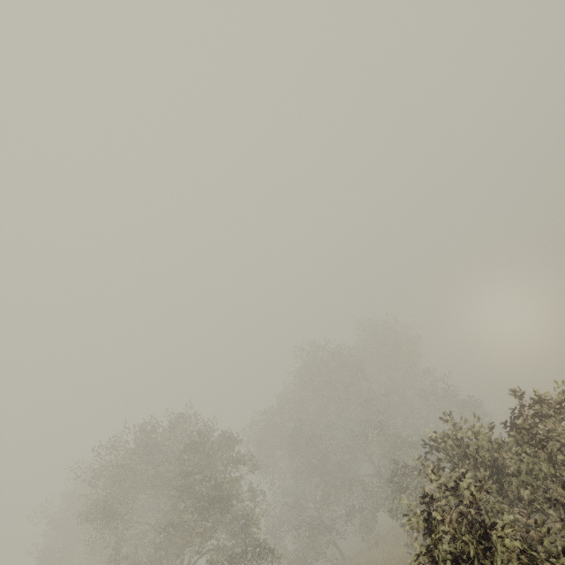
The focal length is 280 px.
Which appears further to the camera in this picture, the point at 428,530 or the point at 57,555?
the point at 57,555

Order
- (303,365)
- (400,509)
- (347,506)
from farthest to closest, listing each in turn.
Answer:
(303,365), (347,506), (400,509)

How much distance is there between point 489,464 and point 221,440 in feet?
47.6

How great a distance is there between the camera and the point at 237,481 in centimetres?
1455

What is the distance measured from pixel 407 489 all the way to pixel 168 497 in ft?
41.7

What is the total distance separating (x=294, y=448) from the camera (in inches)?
1038

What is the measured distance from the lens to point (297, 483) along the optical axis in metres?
30.0

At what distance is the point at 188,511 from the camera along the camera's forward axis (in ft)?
43.7

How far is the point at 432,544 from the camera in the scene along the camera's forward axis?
14.9 feet

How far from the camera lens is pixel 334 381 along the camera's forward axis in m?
28.6

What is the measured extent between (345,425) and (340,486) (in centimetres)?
493

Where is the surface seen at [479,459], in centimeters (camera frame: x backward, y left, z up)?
(-749, -523, -469)

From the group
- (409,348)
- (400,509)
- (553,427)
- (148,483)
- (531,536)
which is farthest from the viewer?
(409,348)

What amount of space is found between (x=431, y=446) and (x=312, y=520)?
19.5 m

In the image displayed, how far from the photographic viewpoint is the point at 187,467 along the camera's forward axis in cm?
1449

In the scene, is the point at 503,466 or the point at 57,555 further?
the point at 57,555

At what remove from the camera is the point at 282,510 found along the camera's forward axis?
25.8 metres

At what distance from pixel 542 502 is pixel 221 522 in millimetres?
13142

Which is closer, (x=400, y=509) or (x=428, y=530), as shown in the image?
(x=428, y=530)

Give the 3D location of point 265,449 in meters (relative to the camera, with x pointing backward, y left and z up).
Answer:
(-27.27, 1.66, -16.15)

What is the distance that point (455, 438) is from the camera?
27.3 feet

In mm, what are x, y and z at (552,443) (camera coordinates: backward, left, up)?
(-6672, -6370, -3805)

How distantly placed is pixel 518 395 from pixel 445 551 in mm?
4723
